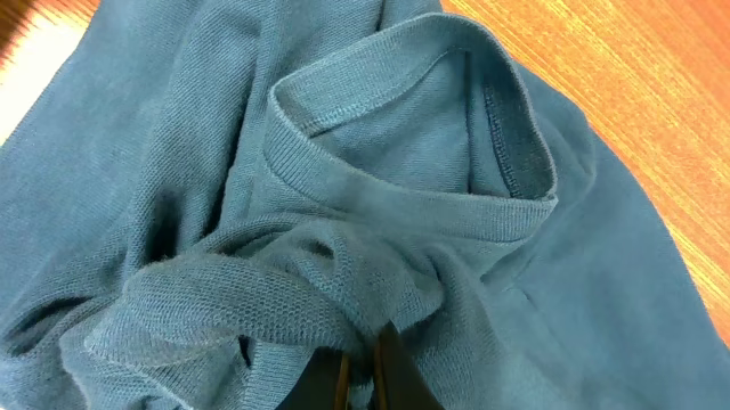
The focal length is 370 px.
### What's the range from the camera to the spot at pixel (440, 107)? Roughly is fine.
Approximately 7 in

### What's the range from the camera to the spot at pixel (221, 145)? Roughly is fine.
Approximately 6 in

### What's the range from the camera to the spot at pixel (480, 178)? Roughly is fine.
Approximately 7 in

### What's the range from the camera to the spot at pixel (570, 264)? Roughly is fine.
Approximately 8 in

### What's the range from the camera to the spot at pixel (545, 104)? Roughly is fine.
Approximately 8 in

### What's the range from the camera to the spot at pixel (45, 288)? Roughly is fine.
Approximately 5 in

